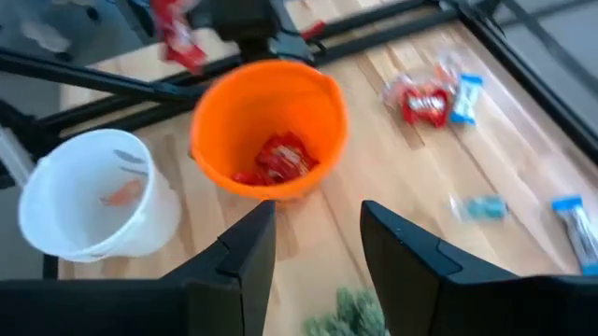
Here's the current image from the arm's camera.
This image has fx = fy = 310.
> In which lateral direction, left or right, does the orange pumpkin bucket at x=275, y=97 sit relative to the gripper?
left
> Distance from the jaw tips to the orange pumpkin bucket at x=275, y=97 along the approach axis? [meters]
~0.300 m
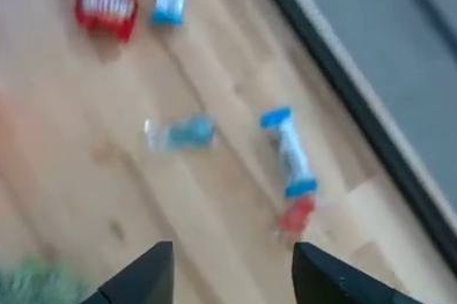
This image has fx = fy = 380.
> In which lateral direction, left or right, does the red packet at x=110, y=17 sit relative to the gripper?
left
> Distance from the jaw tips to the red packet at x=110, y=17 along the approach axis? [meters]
~0.331 m
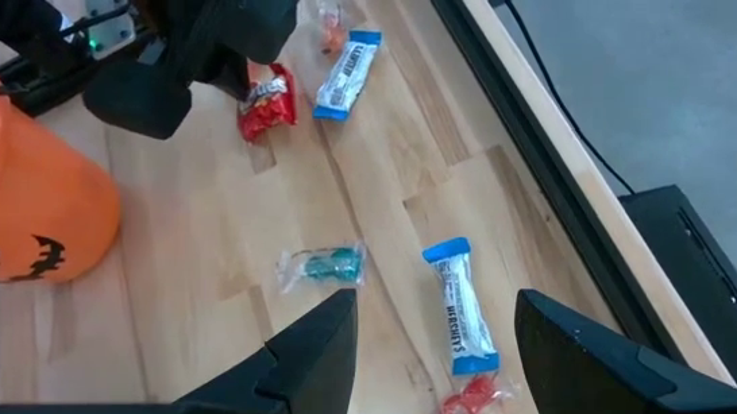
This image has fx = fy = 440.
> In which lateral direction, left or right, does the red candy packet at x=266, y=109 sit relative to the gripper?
left
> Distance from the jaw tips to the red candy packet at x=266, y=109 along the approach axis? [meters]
~0.299 m
